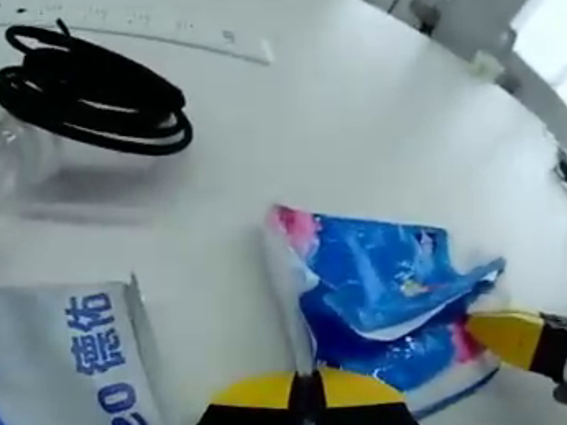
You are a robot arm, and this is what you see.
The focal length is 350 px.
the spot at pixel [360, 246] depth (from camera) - 17.7 centimetres.
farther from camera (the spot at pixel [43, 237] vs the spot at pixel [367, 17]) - The spot at pixel [367, 17].
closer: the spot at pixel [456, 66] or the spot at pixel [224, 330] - The spot at pixel [224, 330].
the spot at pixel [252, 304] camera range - 14.0 centimetres.
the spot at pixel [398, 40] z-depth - 62.7 centimetres.
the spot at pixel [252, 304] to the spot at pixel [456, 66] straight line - 89.3 centimetres.
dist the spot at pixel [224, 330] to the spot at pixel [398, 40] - 68.9 centimetres.
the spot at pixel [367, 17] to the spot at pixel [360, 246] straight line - 66.8 centimetres.
